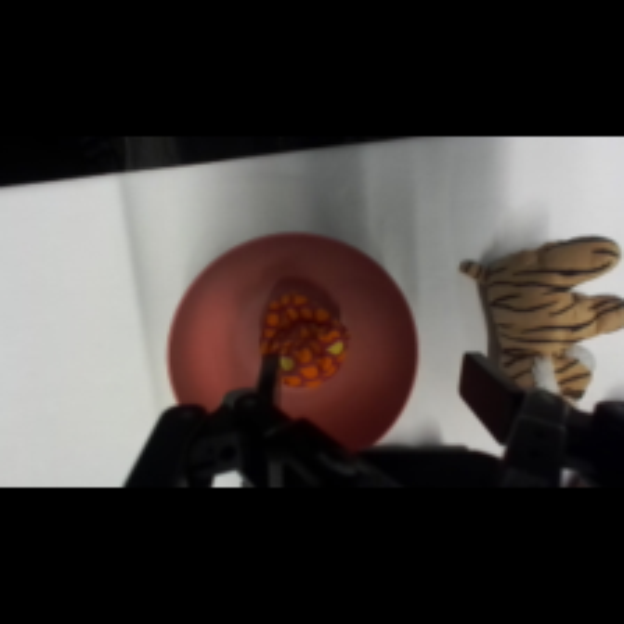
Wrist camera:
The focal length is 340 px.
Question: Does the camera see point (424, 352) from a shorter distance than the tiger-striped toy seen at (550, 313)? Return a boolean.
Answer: False

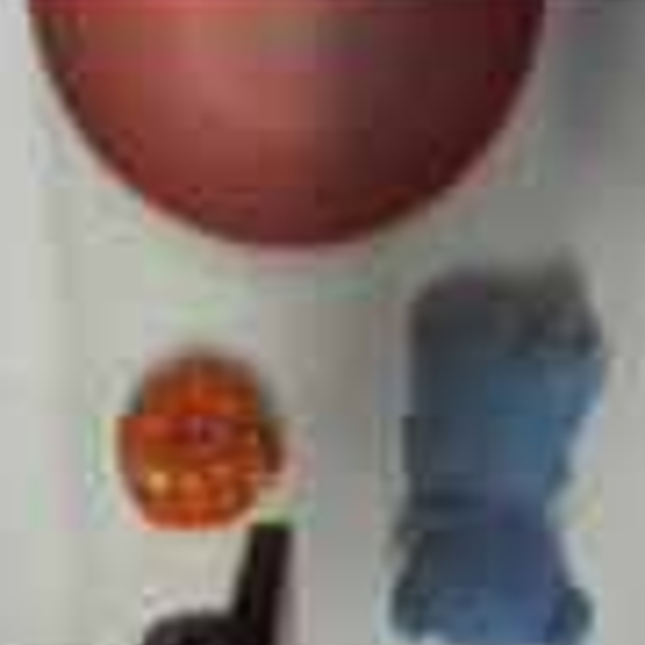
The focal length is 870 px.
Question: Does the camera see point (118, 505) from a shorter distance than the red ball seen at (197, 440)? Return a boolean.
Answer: False

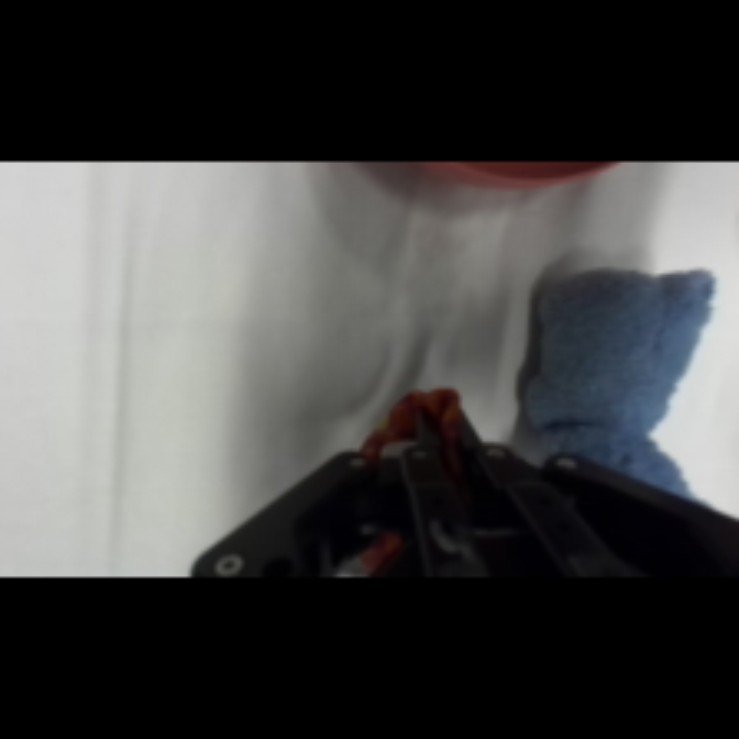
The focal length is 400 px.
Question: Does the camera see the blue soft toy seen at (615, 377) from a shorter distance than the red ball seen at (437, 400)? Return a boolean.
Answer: False

